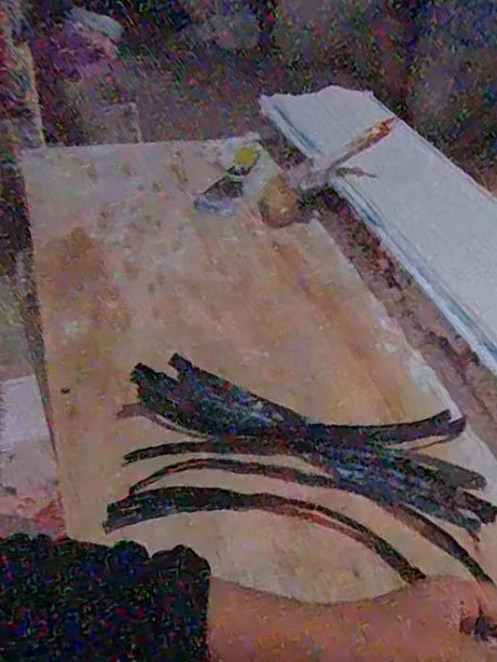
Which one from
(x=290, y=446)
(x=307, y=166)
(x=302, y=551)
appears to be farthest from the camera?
(x=307, y=166)

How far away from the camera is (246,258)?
2.230 ft

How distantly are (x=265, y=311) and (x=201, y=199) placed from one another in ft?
0.744

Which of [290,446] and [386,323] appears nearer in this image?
[290,446]

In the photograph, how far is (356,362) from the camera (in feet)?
1.885

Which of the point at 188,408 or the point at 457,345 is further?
the point at 457,345

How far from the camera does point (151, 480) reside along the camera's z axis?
45.9 centimetres

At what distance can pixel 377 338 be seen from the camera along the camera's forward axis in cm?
59.6

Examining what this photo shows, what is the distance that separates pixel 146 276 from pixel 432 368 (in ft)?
1.059

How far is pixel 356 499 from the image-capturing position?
1.537 feet

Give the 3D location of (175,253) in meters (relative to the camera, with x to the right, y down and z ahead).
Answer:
(-0.086, -0.092, 0.677)

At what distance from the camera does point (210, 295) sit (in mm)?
631

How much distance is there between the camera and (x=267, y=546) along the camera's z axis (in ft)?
1.439

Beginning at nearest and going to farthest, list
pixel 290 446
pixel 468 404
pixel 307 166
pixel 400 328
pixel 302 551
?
pixel 302 551 → pixel 290 446 → pixel 468 404 → pixel 400 328 → pixel 307 166

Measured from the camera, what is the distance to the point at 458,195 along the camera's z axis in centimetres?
71.1

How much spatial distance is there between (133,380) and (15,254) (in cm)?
16.5

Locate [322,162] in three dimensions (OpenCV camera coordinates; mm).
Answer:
(92, -210, 718)

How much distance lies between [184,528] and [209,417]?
10.0 cm

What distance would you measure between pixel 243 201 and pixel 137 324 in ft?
0.839

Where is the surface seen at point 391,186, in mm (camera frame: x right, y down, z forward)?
(181, -182, 728)

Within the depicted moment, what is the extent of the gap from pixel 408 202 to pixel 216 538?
0.486 meters

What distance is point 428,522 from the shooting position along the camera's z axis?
454mm

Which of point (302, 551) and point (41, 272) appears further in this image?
point (41, 272)
